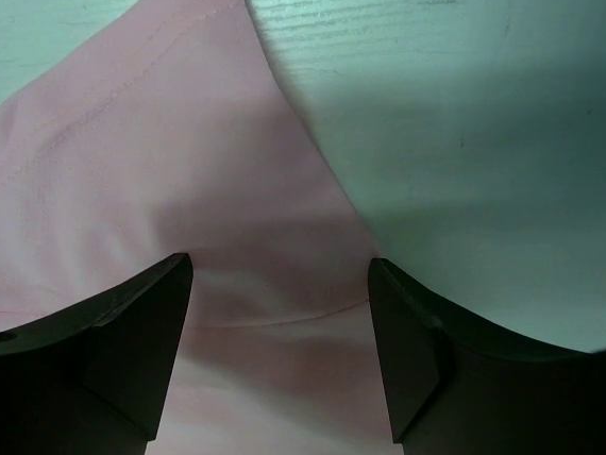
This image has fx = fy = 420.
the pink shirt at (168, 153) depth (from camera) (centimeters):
14.6
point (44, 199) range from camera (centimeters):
15.4
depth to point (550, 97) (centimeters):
13.2
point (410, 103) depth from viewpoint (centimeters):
13.6
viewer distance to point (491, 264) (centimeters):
15.3
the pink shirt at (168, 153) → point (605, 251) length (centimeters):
16.0
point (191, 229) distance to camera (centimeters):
15.5
